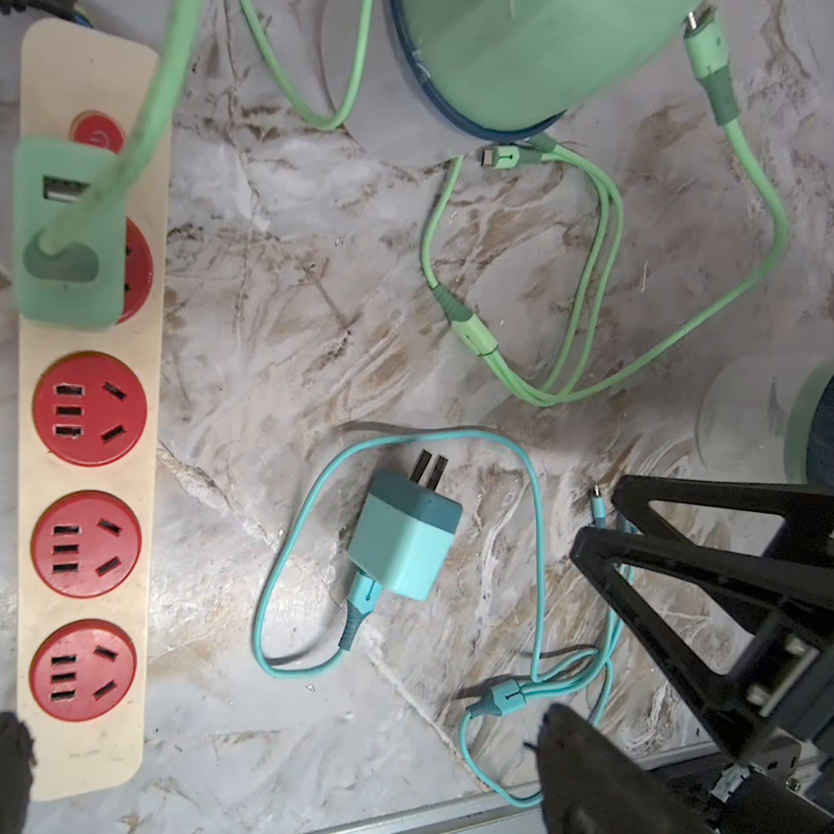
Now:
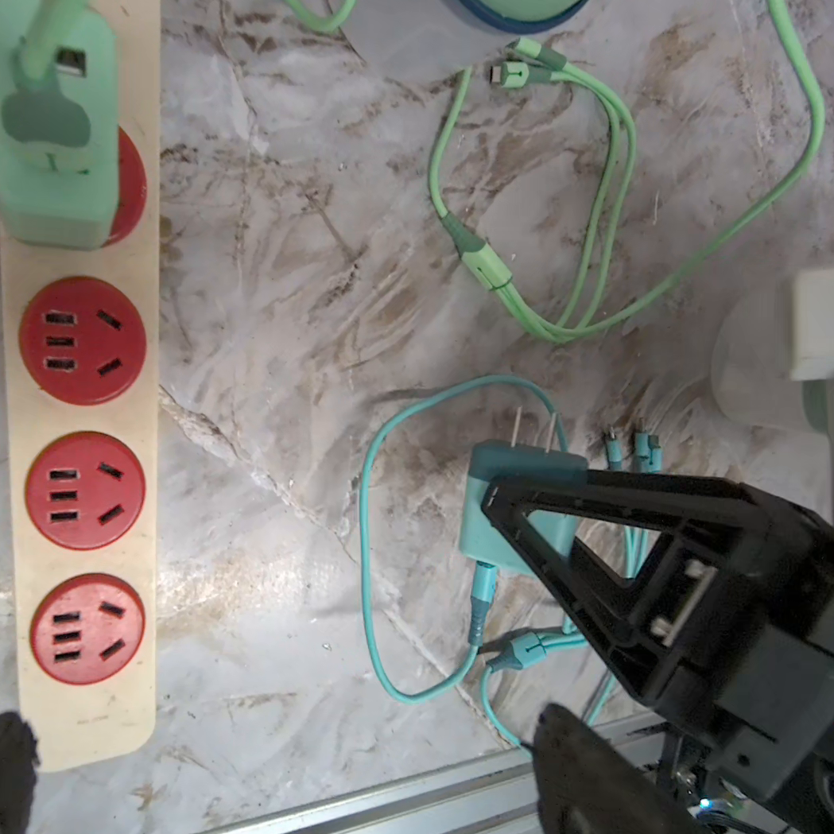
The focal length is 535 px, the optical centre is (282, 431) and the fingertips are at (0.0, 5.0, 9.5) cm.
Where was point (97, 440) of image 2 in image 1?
[98, 498]
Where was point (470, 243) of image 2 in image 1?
[459, 313]
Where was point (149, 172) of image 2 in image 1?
[156, 258]
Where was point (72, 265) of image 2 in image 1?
[83, 342]
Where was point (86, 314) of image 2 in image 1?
[93, 386]
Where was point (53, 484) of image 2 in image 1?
[57, 538]
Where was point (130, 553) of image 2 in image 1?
[125, 602]
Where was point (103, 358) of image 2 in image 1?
[107, 426]
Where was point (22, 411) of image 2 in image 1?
[31, 473]
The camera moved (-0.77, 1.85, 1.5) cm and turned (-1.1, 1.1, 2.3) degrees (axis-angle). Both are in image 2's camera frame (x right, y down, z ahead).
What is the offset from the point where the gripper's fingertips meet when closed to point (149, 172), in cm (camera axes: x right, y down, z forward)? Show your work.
In image 1: (156, 258)
Lens distortion: small
With the camera's turn undone = (156, 258) rotated by (1.1, -1.1, -2.3) degrees = (137, 251)
Parallax in y = 251 - 172 = 79 px
Pixels from centre = 251 - 431 = -180 px
Depth = (focal length * move down - pixels from centre * move ahead) / parallax = (535 * 1.85 - (-180) * 1.5) / 79 = (989.75 - (-270)) / 79 = 1259.75 / 79 = 15.9 cm
Right of the camera: about -4.0 cm
Down from the camera: about -7.2 cm
Offset = (right, down, depth) - fingertips = (-4.0, -7.2, 15.9) - (0.0, 5.0, 9.5) = (-4.0, -12.2, 6.4) cm
Would the fingertips close on that exact spot? no
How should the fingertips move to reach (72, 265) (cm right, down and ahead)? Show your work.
In image 1: (83, 342)
Lens distortion: small
With the camera's turn undone = (83, 342) rotated by (1.1, -1.1, -2.3) degrees = (67, 339)
Parallax in y = 339 - 265 = 74 px
Pixels from centre = 339 - 431 = -92 px
Depth = (focal length * move down - pixels from centre * move ahead) / parallax = (535 * 1.85 - (-92) * 1.5) / 74 = (989.75 - (-138)) / 74 = 1127.75 / 74 = 15.2 cm
Right of the camera: about -6.0 cm
Down from the camera: about -4.5 cm
Offset = (right, down, depth) - fingertips = (-6.0, -4.5, 15.2) - (0.0, 5.0, 9.5) = (-6.0, -9.5, 5.7) cm
Would the fingertips close on that exact spot? no
